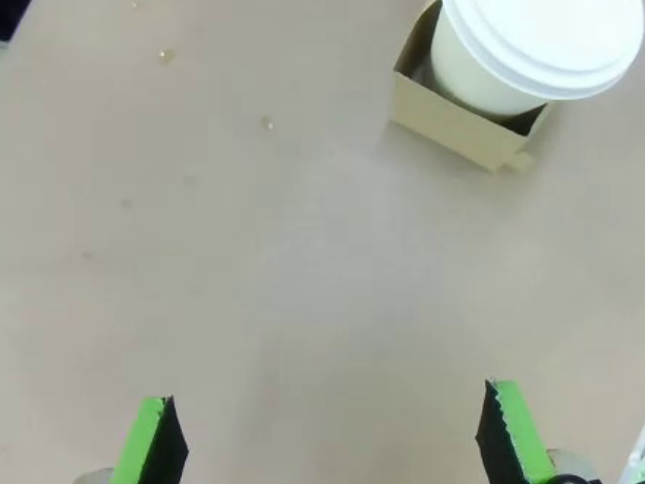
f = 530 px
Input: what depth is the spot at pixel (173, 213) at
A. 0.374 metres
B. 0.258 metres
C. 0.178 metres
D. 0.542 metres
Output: A
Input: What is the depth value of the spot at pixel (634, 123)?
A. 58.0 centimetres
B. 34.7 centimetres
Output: B
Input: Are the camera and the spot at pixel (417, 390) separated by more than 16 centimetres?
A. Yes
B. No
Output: A
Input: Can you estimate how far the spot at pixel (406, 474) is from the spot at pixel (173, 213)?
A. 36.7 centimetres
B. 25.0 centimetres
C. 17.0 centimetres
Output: B
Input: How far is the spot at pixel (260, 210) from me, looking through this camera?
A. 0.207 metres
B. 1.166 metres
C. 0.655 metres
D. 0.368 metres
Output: D
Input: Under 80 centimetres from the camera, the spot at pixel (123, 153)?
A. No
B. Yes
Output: B
